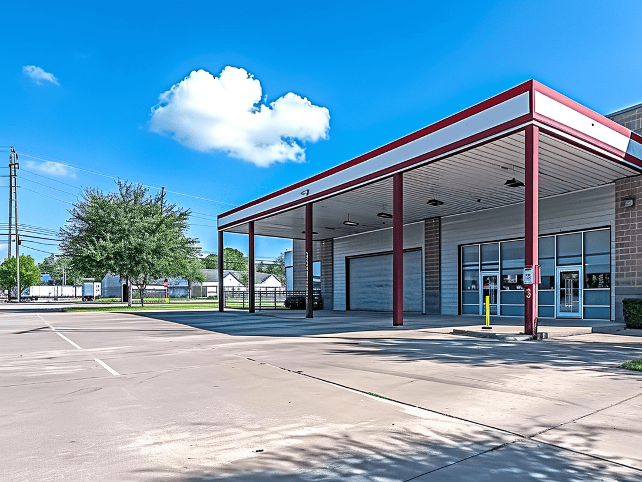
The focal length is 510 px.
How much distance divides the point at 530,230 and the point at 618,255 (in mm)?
8072

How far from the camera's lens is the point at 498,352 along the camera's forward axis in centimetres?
1127

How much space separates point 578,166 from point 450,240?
1090cm

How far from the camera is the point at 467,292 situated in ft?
88.1

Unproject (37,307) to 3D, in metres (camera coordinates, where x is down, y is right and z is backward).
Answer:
(6.20, -26.44, -48.49)

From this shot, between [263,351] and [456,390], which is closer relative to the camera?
[456,390]

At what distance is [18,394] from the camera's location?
25.9 ft

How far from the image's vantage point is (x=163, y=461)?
4666mm

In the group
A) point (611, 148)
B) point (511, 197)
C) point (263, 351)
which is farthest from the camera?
point (511, 197)

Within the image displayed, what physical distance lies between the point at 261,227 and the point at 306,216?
965 centimetres

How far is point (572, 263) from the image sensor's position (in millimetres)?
21768

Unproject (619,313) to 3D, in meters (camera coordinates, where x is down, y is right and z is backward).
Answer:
(2.78, 11.49, -18.93)

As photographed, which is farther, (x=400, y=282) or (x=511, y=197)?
(x=511, y=197)

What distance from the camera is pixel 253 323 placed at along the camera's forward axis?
22571 mm

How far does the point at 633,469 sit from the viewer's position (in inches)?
165

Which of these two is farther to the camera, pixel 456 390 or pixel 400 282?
pixel 400 282

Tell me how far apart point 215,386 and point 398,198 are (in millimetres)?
12358

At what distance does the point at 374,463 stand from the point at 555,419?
2.55 metres

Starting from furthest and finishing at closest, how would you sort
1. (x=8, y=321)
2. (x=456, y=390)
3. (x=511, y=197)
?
(x=8, y=321) > (x=511, y=197) > (x=456, y=390)

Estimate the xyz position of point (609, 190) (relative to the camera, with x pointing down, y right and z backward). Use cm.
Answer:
(-206, 1173, -2002)

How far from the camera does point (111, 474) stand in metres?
4.40

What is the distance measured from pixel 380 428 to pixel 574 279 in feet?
63.1

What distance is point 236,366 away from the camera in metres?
10.1
